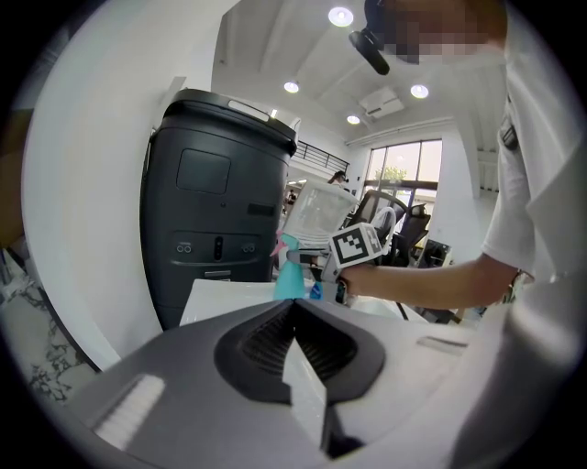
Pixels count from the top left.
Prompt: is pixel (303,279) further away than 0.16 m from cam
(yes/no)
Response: yes

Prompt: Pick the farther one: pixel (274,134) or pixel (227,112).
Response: pixel (274,134)

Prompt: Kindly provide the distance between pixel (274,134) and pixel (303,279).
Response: 0.482 m

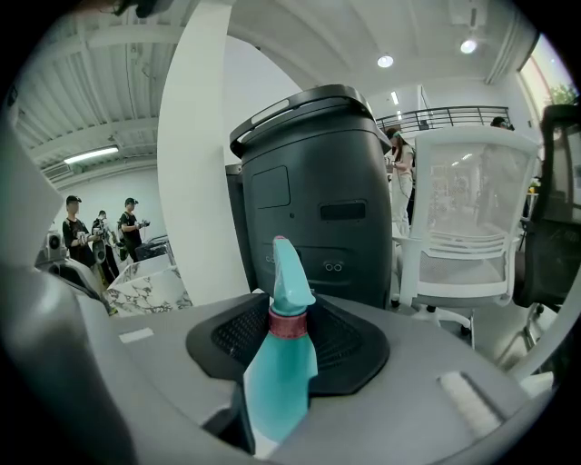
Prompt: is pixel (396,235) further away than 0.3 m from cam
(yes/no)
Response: yes

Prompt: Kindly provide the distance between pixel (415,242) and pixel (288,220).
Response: 0.424 m

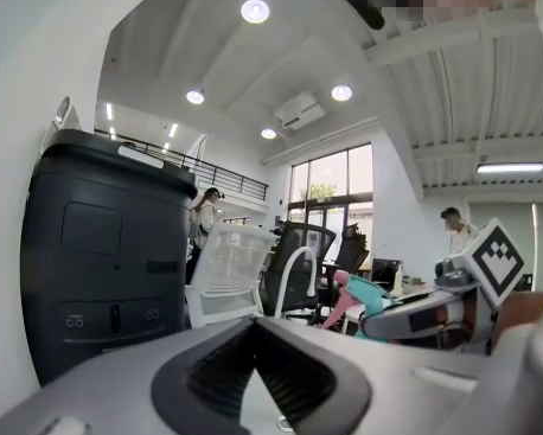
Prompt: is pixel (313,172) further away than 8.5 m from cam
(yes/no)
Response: no

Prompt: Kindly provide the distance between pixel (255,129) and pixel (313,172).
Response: 2.656 m

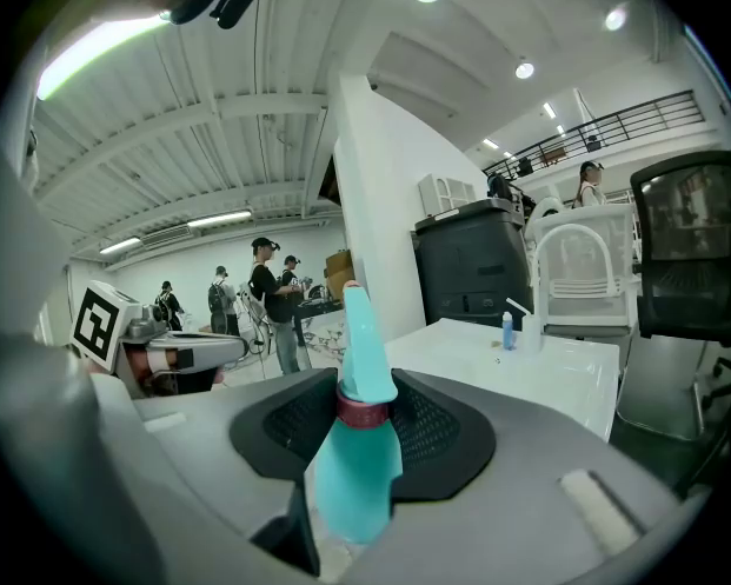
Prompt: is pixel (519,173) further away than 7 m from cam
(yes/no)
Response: no

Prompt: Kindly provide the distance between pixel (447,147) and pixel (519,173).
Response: 3.246 m

